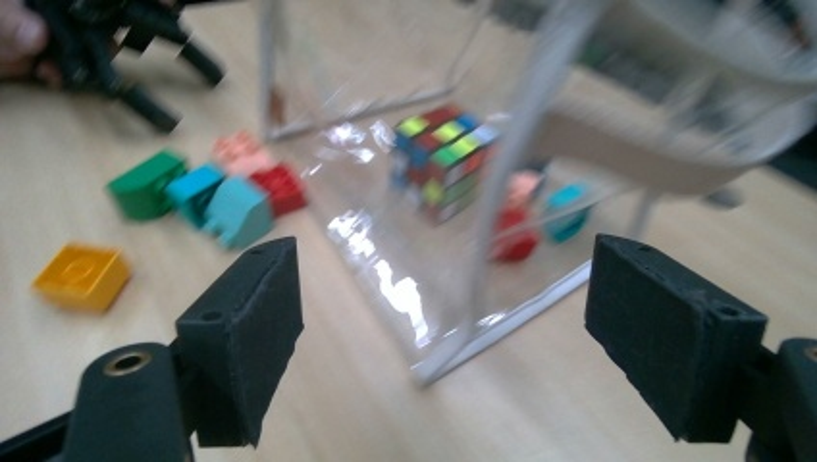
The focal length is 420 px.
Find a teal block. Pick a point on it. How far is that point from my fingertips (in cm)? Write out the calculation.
Where the fingertips would meet: at (441, 255), depth ≈ 11.2 cm
Teal block: at (236, 214), depth ≈ 26.4 cm
Forward = object depth - fingertip depth = 26.4 - 11.2 = 15.2 cm
Right of the fingertips ≈ -11.7 cm
Down from the fingertips ≈ -1.7 cm
Total distance = √(forward² + right² + down²) = √(15.2² + (-11.7)² + (-1.7)²) = 19.3 cm
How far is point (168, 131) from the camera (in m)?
0.348
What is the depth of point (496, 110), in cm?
43.0
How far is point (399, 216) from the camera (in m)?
0.315
